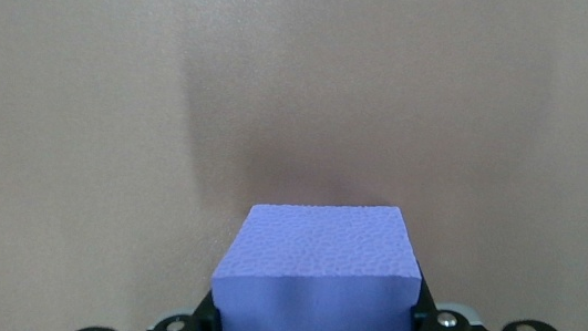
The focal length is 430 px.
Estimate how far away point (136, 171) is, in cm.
16.8
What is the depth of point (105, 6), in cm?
15.9
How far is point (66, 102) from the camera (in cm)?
16.3
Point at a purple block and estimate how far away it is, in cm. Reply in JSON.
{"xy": [316, 285], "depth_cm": 12.0}
